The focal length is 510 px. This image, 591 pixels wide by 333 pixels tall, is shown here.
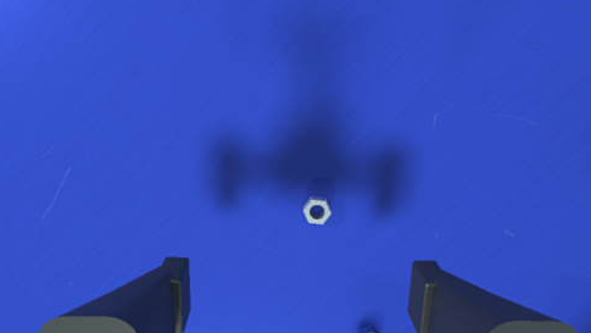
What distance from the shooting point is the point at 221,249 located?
214 millimetres

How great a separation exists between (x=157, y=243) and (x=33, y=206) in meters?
0.053

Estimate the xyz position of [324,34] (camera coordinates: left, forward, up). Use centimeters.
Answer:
(-1.1, 19.2, 4.9)

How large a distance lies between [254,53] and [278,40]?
1.0cm

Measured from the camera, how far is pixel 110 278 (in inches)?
8.60

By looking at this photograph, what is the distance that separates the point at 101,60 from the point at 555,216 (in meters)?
0.189

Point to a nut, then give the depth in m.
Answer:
(316,217), 0.207 m

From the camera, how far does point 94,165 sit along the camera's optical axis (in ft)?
0.677

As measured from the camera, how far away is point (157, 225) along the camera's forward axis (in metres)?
0.212

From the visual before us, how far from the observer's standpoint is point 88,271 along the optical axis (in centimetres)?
21.8

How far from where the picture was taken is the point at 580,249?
0.691 feet

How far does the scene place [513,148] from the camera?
0.660 feet

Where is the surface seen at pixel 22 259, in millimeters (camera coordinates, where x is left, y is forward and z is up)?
(117, 217, -40)

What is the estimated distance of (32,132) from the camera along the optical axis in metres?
0.204
